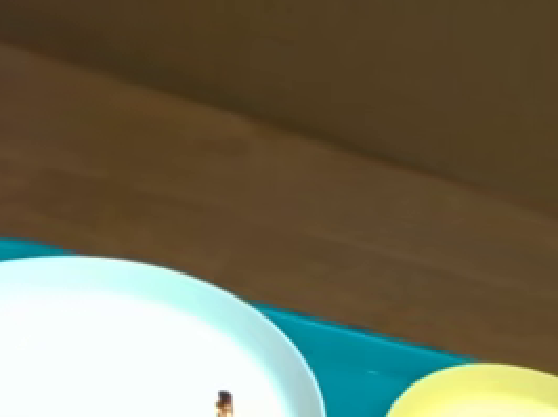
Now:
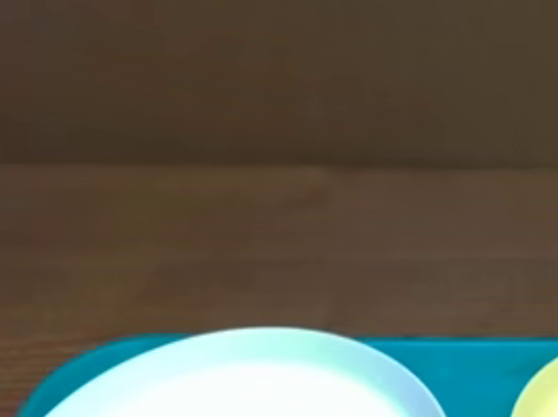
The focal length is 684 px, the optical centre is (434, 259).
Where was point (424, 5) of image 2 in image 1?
out of view
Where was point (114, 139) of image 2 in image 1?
[29, 21]
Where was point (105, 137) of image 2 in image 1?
[20, 16]
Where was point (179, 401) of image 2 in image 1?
[43, 319]
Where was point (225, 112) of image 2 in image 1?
[161, 31]
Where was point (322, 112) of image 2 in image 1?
[263, 63]
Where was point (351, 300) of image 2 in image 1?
[248, 261]
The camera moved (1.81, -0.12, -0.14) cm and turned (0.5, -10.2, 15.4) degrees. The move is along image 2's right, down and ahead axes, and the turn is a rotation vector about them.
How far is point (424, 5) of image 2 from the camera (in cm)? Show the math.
In image 1: out of view, so can't triangulate
Depth ≈ 53.6 cm
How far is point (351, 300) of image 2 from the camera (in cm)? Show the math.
In image 1: (248, 261)
Lens distortion: small
Corrected for the turn = (248, 261) rotated by (-0.5, 10.2, -15.4) degrees = (380, 299)
Parallax in x = 380 - 351 = 29 px
Pixels from centre = 380 - 434 = -54 px
Depth = (focal length · move right - pixels from centre · move ahead) / parallax = (684 · 1.81 - (-54) · (-0.14)) / 29 = (1238.04 - 7.56) / 29 = 1230.48 / 29 = 42.4 cm
